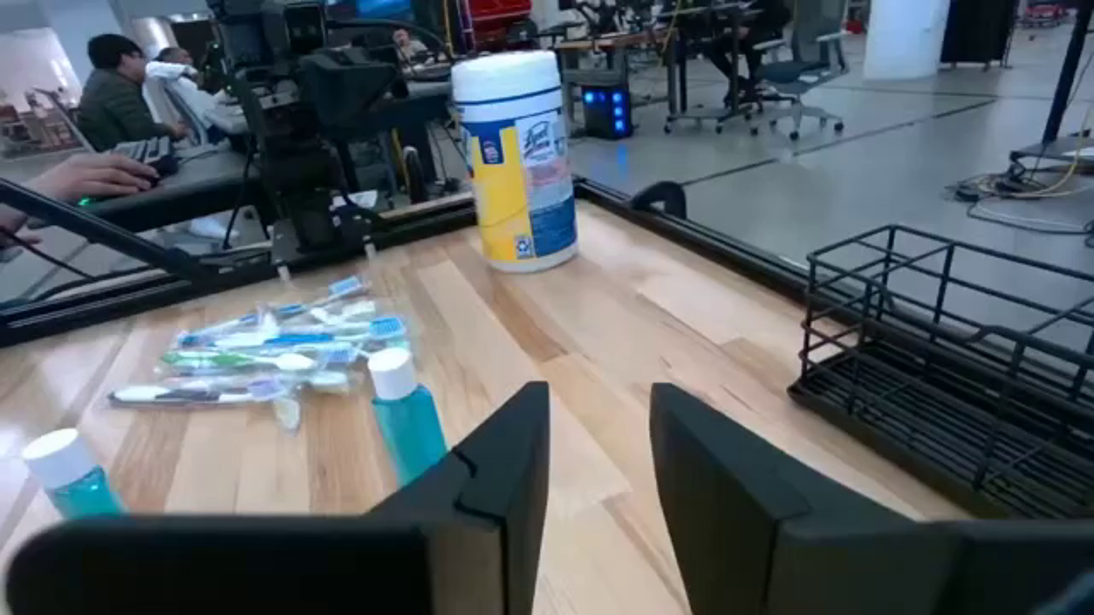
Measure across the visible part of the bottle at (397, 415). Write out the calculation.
Physical size ≈ 3.2 cm
Endpoints: (378, 422), (433, 404)
Apparent size = √((433 − 378)² + (422 − 404)²) = 58 px
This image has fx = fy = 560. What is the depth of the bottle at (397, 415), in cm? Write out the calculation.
Distance = focal length × physical size / apparent size = 560 × 3.2 / 58 = 30.9 cm
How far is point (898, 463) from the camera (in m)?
0.303
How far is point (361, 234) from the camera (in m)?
0.708
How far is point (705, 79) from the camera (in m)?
5.336
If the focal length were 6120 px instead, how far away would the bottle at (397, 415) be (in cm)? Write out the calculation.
Distance = focal length × physical size / apparent size = 6120 × 3.2 / 58 = 337.7 cm
